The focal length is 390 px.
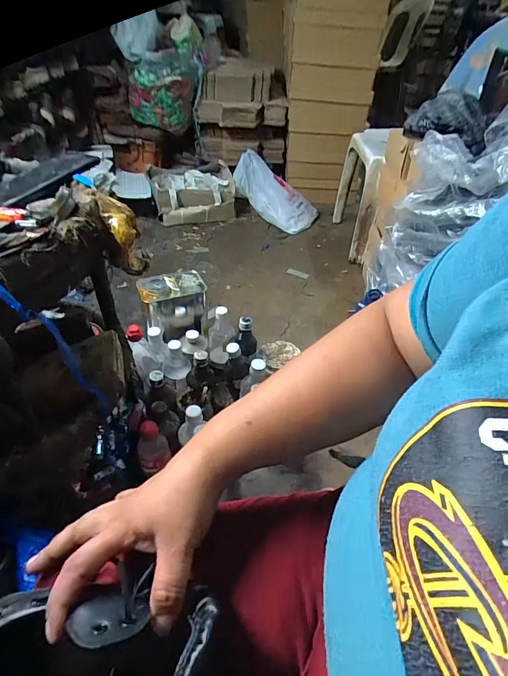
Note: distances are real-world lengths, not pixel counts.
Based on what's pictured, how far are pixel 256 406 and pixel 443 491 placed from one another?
17.4cm

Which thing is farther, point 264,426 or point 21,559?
point 21,559

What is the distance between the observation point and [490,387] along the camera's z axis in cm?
15.5

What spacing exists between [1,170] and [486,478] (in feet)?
2.369

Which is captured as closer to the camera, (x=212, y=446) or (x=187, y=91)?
(x=212, y=446)

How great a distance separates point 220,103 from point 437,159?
46.23 inches

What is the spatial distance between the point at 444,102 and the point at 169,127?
3.791 ft

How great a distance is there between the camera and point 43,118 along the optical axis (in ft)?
4.014

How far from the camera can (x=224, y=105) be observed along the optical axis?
5.245ft

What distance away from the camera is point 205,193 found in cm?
162.4

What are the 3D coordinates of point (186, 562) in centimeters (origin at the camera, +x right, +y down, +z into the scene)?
(-4.7, 15.7, 27.0)

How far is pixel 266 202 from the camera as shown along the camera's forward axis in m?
1.641

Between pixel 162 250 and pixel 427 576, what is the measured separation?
1.553m

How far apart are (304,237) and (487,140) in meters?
0.877

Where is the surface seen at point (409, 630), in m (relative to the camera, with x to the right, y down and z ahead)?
(0.057, 0.108, 0.142)

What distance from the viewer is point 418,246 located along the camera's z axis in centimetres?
76.5

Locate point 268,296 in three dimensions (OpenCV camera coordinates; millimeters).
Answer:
(50, -139, 1297)

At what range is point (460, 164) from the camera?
718mm

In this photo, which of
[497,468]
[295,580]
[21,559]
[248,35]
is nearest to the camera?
[497,468]

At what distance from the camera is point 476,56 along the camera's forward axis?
1.258 metres

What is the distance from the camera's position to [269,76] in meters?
1.558

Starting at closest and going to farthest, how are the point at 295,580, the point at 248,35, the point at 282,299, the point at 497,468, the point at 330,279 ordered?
the point at 497,468 → the point at 295,580 → the point at 282,299 → the point at 330,279 → the point at 248,35

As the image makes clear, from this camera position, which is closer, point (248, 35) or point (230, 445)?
point (230, 445)
